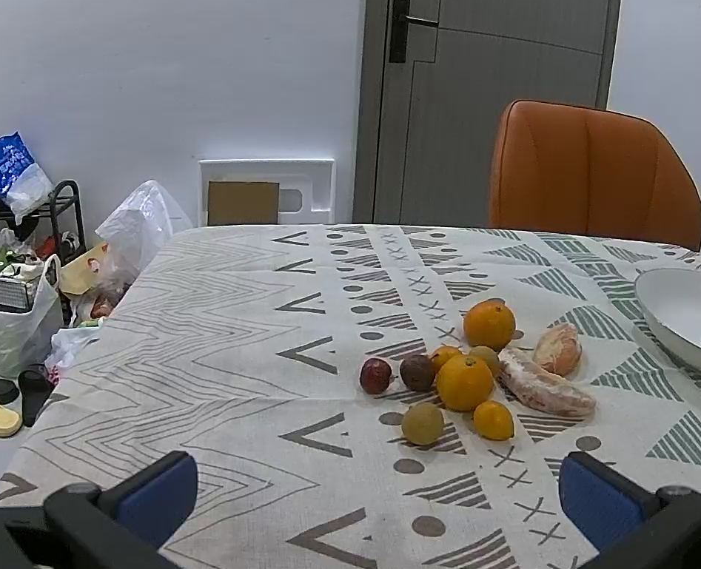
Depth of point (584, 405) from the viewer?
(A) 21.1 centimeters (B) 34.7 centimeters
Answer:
B
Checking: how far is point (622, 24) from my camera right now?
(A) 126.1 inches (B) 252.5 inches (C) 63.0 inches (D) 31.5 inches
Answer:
C
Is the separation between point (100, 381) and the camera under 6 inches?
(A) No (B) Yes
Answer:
A
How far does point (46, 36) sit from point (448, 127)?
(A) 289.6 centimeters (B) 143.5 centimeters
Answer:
B
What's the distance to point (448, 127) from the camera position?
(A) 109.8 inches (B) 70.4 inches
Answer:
B
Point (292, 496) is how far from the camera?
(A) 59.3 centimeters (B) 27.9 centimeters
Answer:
B
